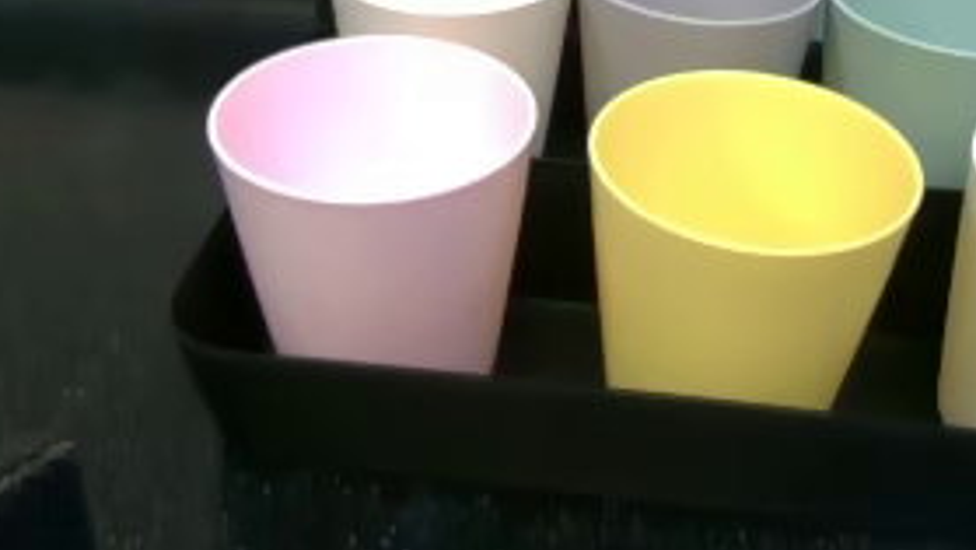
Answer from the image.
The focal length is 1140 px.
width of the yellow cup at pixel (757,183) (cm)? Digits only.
6.7
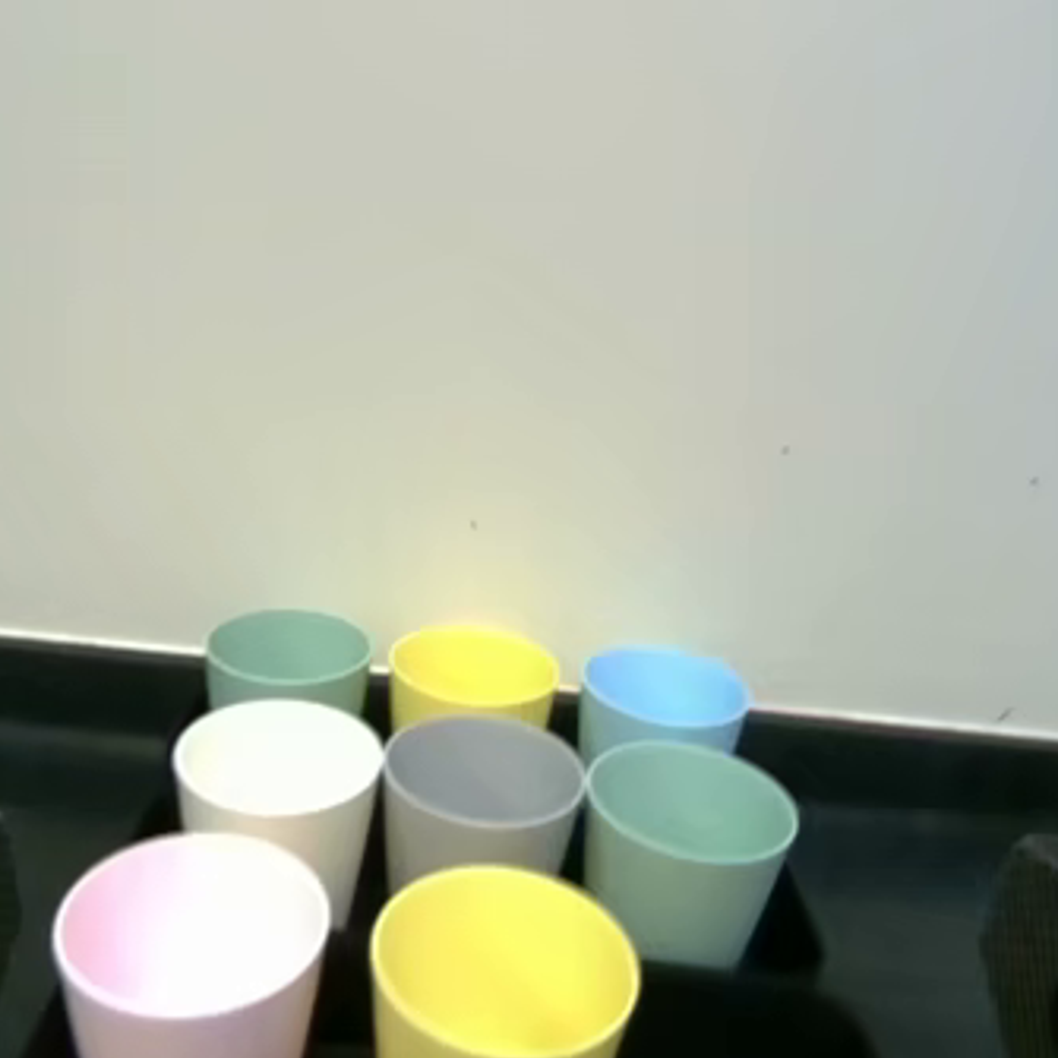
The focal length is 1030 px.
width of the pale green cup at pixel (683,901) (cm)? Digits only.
6.8
